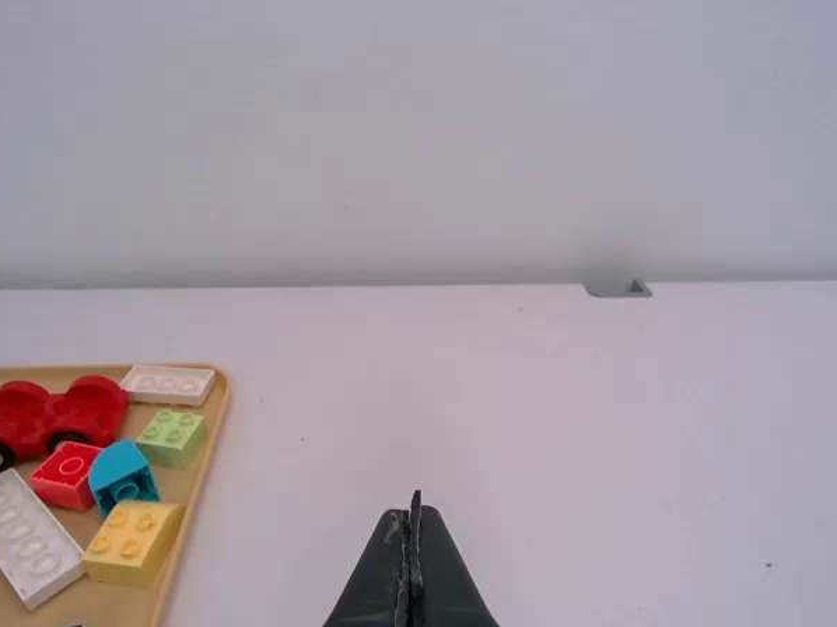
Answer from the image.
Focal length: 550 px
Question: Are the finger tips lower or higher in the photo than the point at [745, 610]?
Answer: higher

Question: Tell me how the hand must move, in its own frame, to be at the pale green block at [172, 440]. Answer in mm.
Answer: left: 145, down: 136, forward: 213

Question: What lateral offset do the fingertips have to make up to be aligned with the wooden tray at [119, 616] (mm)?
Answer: left: 140

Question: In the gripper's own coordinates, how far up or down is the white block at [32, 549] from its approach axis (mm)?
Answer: down: 151

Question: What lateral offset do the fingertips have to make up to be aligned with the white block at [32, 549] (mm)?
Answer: left: 194

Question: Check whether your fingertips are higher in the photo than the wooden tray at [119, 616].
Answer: yes

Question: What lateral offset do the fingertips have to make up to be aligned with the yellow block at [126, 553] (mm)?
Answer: left: 139

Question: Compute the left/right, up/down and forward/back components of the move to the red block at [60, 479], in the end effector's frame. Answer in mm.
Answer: left: 196, down: 135, forward: 174

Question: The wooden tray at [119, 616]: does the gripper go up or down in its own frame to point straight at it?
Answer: down

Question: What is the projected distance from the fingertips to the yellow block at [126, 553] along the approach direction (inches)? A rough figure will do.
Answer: 5

